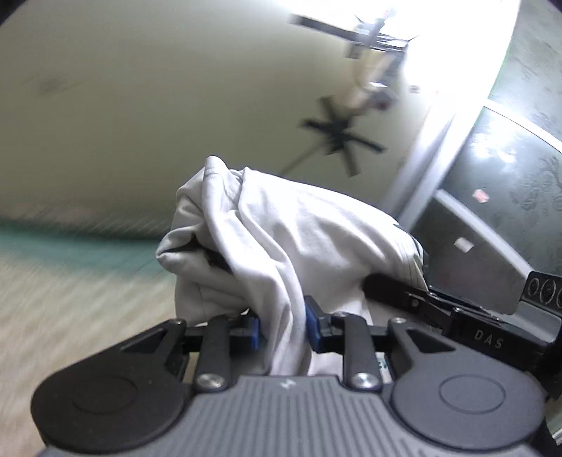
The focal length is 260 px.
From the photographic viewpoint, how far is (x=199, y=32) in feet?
0.87

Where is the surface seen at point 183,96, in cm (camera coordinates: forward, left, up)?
(32.4, 15.1, 21.1)

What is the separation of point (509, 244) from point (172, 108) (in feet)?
2.29

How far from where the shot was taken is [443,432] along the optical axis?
38 mm

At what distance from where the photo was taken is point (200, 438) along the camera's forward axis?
1.62 inches

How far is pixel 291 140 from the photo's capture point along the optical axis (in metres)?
0.46

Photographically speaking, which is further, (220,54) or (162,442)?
(220,54)

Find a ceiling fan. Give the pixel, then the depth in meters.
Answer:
(340,135), 0.498 meters

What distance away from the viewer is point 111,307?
0.25 m

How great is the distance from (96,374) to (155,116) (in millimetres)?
377

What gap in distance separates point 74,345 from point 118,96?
1.066 feet

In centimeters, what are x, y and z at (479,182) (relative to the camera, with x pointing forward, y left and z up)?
(47.9, -45.5, 13.4)

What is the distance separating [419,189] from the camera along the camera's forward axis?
24.21 inches

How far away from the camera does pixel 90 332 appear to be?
0.696 feet

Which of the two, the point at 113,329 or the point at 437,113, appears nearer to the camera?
the point at 113,329

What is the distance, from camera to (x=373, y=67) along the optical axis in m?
0.38

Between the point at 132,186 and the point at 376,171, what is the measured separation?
54.2 centimetres

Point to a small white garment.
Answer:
[281, 239]

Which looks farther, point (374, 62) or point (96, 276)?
point (374, 62)
